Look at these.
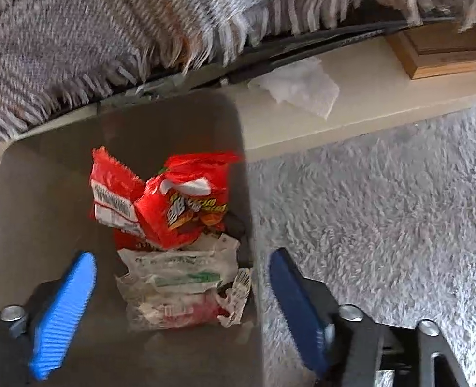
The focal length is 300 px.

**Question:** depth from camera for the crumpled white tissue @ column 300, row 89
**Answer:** Approximately 0.362 m

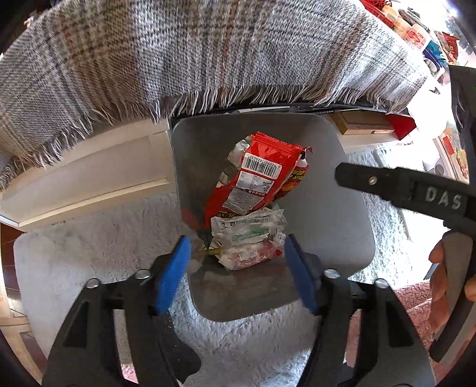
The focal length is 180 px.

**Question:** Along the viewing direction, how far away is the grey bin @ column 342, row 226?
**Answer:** Approximately 0.163 m

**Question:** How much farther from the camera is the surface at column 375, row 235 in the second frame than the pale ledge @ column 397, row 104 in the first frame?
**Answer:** 0.068 m

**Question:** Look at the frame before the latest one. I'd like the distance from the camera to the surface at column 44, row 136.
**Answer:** Approximately 0.179 m

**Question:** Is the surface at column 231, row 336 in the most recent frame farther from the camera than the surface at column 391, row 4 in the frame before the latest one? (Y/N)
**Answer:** Y

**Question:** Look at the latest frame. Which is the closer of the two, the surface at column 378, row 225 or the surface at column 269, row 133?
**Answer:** The surface at column 269, row 133

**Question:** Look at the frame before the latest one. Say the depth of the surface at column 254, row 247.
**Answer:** Approximately 0.146 m

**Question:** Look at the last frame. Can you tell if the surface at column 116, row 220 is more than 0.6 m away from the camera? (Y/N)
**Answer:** N

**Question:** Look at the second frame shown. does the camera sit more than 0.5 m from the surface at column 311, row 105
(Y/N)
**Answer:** N

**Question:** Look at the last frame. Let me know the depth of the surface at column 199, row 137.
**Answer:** Approximately 0.169 m

